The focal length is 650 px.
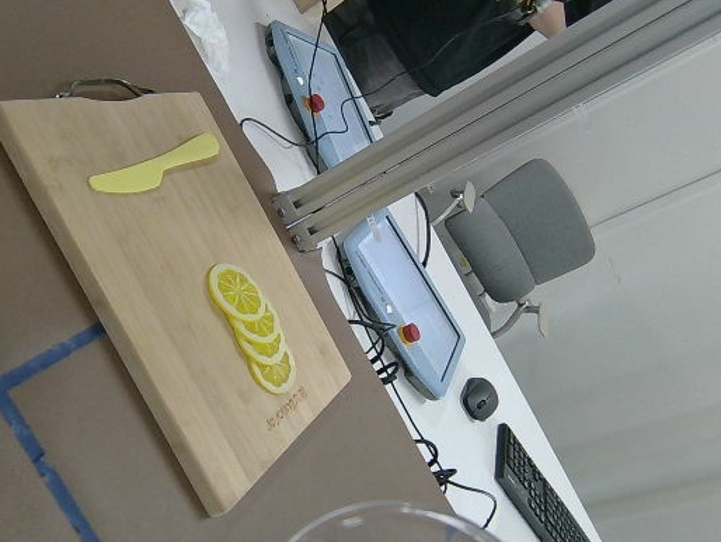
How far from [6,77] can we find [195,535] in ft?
1.190

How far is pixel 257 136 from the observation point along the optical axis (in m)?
0.938

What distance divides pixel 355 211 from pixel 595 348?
2.205m

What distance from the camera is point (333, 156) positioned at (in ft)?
3.468

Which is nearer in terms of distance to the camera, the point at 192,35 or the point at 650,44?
the point at 650,44

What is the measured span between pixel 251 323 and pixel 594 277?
7.273 ft

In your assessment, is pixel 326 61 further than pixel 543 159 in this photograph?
No

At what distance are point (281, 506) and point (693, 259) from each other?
226.3 centimetres

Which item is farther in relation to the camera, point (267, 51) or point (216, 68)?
point (267, 51)

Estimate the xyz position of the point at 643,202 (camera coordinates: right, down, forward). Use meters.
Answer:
(1.019, -0.245, 2.389)

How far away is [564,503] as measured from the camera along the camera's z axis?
1.334 m

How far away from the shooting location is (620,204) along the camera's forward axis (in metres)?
2.418

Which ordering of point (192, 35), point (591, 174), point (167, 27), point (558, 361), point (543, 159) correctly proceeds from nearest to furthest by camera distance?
point (167, 27), point (192, 35), point (543, 159), point (591, 174), point (558, 361)

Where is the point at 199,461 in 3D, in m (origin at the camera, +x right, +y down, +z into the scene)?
(-0.115, 0.136, 0.458)

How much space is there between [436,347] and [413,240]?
0.256 m

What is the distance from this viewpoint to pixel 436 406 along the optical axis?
1.070 m

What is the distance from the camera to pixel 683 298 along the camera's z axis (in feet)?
8.031

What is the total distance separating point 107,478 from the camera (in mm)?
412

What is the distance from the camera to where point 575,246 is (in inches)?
92.63

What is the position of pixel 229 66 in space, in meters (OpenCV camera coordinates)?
(-0.194, -0.302, 0.957)

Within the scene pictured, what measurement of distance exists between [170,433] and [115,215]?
0.551 feet

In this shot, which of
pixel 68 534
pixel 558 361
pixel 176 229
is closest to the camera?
pixel 68 534

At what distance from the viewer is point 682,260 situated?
7.899ft
